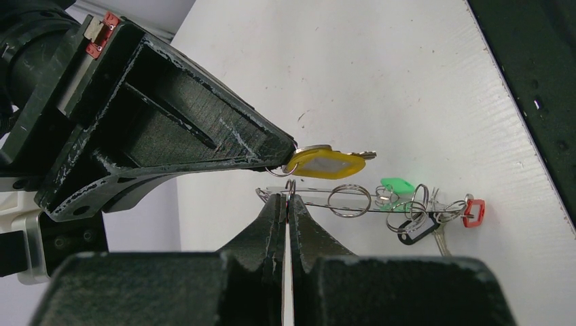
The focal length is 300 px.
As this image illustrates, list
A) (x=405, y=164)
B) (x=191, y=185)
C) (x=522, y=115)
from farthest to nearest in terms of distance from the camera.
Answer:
(x=191, y=185)
(x=405, y=164)
(x=522, y=115)

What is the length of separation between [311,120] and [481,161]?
232 mm

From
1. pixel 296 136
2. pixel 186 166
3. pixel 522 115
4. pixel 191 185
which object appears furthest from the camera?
pixel 191 185

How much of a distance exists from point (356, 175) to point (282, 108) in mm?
187

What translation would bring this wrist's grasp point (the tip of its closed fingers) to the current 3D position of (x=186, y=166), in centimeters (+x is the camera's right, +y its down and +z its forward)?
(-5.4, -1.8, 0.4)

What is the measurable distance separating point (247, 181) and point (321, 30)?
0.925 feet

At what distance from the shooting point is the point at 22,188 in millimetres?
153

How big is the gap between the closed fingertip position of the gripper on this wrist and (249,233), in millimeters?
58

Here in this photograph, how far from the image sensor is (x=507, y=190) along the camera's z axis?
24.7cm

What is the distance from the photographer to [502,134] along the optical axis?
25.3 centimetres

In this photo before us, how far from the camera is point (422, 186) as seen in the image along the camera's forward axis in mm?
300

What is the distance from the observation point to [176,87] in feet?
0.49

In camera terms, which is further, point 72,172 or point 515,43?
point 515,43

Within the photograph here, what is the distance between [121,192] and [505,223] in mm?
292

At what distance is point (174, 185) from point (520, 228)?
2.343 feet

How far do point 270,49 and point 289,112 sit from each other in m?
0.13

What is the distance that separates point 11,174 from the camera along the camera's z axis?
0.15m

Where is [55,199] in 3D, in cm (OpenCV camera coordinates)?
(-12.7, 1.8, 15.5)

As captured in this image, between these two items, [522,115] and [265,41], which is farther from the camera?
[265,41]

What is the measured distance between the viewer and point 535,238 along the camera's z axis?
230mm

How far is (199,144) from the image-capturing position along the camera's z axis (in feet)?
0.50

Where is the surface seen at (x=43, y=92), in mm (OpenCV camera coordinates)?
(-123, -36, 144)

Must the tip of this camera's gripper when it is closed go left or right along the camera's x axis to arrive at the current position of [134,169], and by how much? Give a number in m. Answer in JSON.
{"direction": "left", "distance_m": 0.081}

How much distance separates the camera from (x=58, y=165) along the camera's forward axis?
155 mm

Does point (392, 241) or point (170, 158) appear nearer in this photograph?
point (170, 158)

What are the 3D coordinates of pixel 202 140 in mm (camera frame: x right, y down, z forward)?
(-46, -12, 151)

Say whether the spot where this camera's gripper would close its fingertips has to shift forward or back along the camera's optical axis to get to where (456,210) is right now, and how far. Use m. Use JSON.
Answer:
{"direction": "forward", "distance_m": 0.124}
